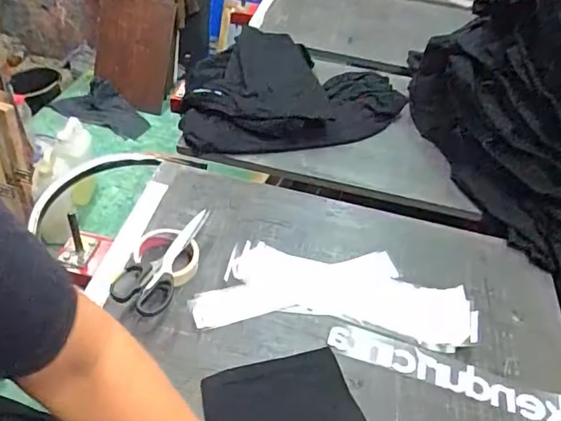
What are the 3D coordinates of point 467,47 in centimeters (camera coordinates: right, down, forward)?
(35.7, -31.4, 101.3)

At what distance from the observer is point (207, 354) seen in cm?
60.6

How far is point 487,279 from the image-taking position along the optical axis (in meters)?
0.775

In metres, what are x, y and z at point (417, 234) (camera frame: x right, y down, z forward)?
(0.222, 0.040, 0.832)

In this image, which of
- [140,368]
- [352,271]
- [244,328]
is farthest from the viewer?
[352,271]

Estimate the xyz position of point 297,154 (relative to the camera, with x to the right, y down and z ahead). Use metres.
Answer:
(0.030, -0.104, 0.944)

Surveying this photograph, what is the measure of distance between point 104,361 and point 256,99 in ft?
2.343

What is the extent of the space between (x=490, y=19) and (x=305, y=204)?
0.516 m

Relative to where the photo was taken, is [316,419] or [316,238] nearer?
[316,419]

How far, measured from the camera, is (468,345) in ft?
2.148

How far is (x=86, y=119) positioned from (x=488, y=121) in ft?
6.794

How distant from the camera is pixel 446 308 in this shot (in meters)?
0.695

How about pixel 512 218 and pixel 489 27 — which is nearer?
pixel 512 218

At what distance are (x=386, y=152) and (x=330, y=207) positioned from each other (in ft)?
0.755

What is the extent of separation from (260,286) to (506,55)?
62.7cm

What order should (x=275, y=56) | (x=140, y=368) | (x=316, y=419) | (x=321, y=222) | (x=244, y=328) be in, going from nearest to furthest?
(x=140, y=368)
(x=316, y=419)
(x=244, y=328)
(x=321, y=222)
(x=275, y=56)

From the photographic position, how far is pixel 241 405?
0.564m

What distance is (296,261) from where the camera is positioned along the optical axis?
73.8 cm

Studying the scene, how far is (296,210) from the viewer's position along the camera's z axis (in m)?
0.820

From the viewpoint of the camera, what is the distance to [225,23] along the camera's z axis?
8.402 feet

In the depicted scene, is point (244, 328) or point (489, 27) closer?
point (244, 328)

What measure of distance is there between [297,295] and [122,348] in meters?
0.364

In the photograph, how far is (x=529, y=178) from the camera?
2.823ft
